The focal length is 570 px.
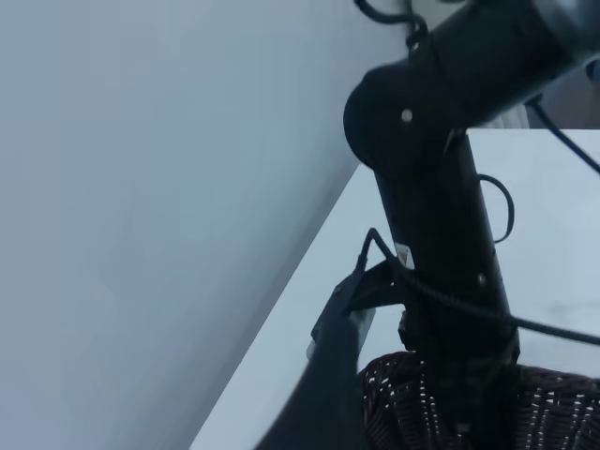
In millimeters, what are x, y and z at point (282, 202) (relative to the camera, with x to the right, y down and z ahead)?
(-34, -44, 844)

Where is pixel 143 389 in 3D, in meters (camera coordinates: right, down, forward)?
(-0.195, 0.190, 0.697)

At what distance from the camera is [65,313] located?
23.41 inches

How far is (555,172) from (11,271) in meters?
0.612

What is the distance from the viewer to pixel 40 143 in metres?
0.542

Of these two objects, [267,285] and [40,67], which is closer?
[40,67]

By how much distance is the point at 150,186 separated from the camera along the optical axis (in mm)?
650

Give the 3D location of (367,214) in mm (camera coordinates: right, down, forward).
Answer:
(86, -24, 796)

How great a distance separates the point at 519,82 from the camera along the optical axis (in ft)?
0.976

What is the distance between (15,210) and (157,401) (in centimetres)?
30.5

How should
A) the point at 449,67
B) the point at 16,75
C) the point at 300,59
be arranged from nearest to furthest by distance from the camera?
1. the point at 449,67
2. the point at 16,75
3. the point at 300,59

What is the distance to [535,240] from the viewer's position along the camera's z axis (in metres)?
0.650

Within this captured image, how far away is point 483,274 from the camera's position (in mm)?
374

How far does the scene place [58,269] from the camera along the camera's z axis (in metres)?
0.580

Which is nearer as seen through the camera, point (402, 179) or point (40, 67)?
point (402, 179)

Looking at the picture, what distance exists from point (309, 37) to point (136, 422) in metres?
0.562

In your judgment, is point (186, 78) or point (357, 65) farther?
point (357, 65)

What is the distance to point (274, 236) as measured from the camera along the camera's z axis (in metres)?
0.842

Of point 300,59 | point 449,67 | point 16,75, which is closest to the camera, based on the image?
point 449,67

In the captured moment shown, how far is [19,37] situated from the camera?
20.15 inches

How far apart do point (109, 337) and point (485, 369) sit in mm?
421

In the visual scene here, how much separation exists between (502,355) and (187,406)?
0.479 m

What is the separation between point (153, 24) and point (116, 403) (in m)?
0.426
